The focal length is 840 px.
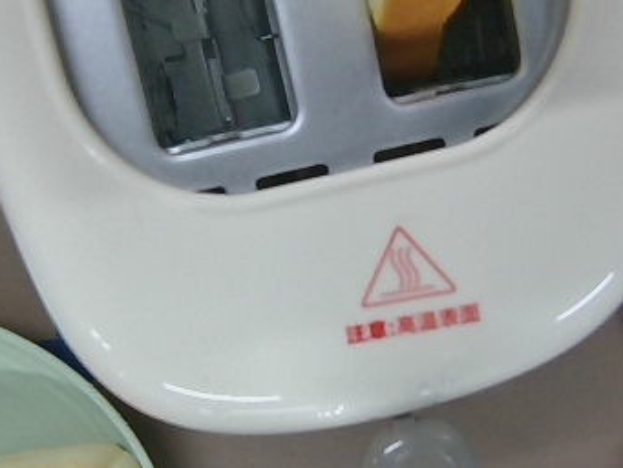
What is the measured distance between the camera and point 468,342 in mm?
157

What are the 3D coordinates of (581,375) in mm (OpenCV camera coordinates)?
(106, 55, 324)

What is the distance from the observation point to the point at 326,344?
15.5cm

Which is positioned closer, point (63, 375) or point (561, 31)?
point (561, 31)

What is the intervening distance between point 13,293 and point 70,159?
0.174 m

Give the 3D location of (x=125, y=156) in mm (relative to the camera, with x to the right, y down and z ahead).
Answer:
(-33, -14, 153)

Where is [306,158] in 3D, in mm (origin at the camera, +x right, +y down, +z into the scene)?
(-1, -14, 156)

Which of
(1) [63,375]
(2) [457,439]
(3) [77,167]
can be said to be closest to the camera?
(3) [77,167]

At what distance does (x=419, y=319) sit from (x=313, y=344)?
0.020 m

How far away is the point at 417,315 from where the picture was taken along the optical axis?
15.5cm

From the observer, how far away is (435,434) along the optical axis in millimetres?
184

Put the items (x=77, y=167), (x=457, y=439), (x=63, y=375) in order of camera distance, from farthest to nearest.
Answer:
(x=63, y=375) > (x=457, y=439) > (x=77, y=167)

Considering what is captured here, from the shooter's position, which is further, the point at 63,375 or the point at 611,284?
the point at 63,375

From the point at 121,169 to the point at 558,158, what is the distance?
0.079 meters

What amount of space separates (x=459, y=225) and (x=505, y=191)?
11 mm

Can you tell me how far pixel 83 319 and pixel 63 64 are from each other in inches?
1.77

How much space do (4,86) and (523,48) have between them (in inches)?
3.60

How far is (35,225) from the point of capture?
0.152 m

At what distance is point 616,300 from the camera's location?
0.526 ft

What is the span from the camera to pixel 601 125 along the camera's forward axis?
0.505 ft

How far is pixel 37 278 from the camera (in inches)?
6.20

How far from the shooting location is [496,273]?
6.13 inches

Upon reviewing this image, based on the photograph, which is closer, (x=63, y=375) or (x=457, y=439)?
(x=457, y=439)
